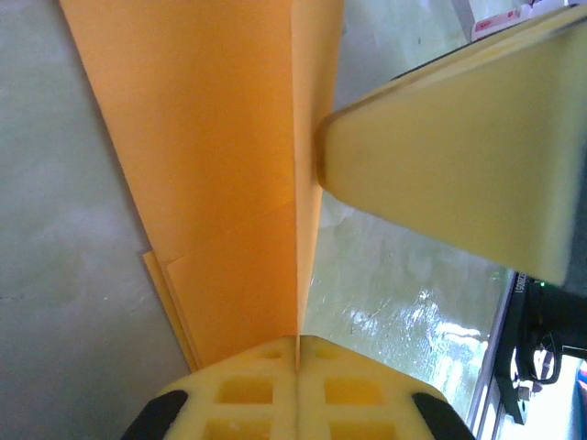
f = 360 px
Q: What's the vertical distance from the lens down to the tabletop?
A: The camera is at 73 millimetres.
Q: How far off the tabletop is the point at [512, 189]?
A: Its height is 62 millimetres.
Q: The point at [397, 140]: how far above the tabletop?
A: It's 47 millimetres up.
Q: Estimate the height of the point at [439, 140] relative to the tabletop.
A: Its height is 53 millimetres.
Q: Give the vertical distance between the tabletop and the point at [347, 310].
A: Its height is 0 millimetres.
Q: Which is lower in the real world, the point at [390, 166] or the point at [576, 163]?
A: The point at [390, 166] is lower.
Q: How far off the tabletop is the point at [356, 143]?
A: Its height is 39 millimetres.
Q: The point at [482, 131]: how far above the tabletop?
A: Its height is 59 millimetres.
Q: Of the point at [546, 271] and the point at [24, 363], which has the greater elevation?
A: It's the point at [546, 271].
